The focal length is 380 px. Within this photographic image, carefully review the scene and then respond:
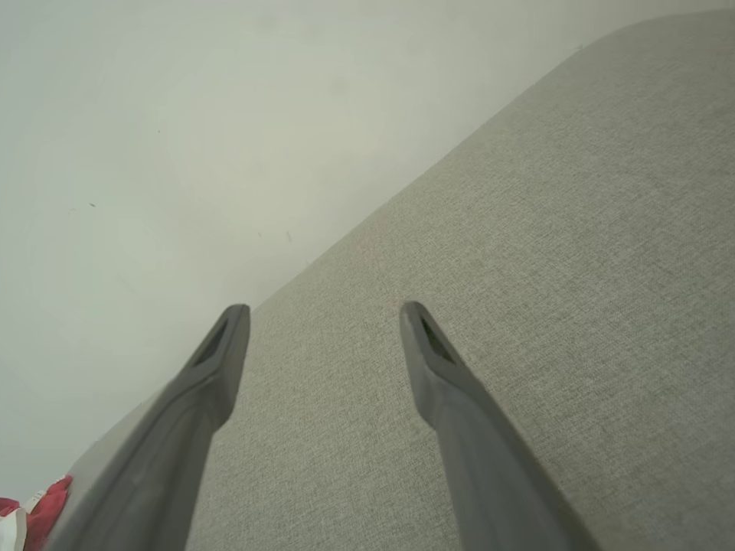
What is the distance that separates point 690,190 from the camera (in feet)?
0.667

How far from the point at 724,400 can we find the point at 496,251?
5.55 inches

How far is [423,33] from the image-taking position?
527 millimetres

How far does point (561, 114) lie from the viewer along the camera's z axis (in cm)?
33.7

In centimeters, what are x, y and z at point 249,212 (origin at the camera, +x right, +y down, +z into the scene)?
(-19.0, -10.2, 60.1)

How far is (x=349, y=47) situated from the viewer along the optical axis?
1.717ft

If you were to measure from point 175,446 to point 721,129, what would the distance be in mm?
299

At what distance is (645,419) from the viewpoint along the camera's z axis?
0.148 m

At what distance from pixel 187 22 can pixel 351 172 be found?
0.289 m

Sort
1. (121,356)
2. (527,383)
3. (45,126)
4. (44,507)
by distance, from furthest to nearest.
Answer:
(121,356)
(45,126)
(44,507)
(527,383)

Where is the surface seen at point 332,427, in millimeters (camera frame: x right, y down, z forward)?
(-23, 99, 236)

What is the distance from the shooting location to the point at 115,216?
57.4 centimetres

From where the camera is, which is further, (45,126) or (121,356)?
(121,356)

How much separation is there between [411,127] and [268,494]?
518 mm

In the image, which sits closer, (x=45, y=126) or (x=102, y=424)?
(x=45, y=126)

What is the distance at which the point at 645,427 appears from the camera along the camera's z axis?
5.74 inches

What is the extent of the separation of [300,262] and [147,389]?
1.432 feet

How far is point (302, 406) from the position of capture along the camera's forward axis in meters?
0.267

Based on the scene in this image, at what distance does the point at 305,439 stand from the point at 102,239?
1.806 feet

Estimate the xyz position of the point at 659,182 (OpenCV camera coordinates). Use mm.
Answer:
(160, -51, 218)

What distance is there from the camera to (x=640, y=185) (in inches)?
8.82

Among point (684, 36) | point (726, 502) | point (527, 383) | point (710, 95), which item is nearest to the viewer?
point (726, 502)

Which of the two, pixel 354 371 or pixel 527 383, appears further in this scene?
pixel 354 371
